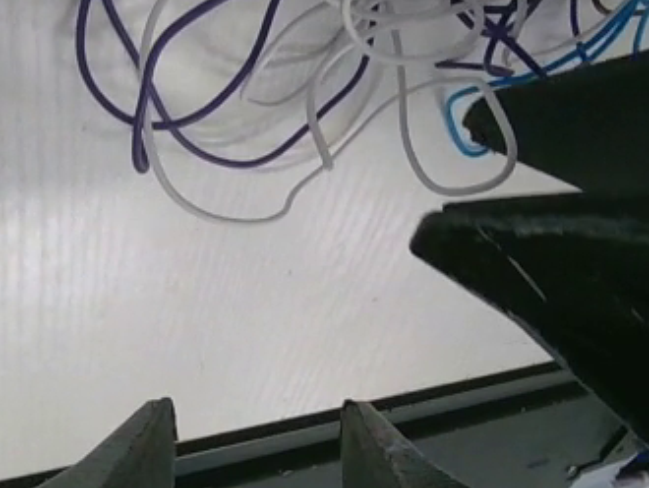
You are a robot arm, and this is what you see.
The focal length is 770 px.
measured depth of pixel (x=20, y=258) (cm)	19
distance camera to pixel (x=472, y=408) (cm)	39
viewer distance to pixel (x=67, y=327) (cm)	22
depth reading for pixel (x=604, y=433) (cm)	50
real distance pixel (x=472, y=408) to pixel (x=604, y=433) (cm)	16
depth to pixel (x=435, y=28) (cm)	21
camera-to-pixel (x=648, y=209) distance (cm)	13
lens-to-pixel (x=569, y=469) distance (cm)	51
